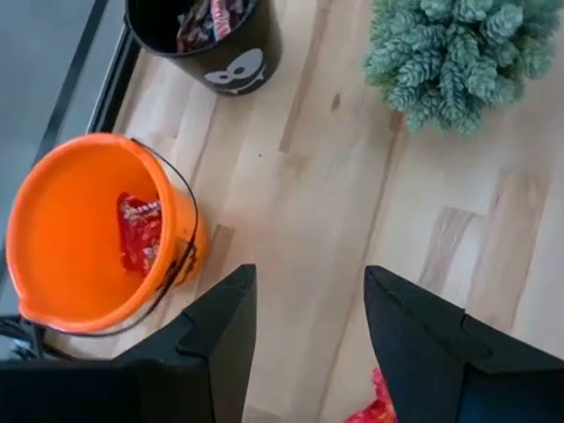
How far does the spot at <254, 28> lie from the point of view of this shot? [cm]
35.2 centimetres
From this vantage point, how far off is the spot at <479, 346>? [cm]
6.3 centimetres
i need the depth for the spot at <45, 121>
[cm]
165.9 centimetres
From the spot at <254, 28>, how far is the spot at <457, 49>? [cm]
18.0 centimetres
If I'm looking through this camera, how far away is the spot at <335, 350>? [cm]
37.3 centimetres
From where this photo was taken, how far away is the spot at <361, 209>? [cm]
38.9 centimetres
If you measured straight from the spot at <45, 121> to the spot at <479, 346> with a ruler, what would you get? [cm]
197.3 centimetres
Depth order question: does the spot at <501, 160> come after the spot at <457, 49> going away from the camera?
yes
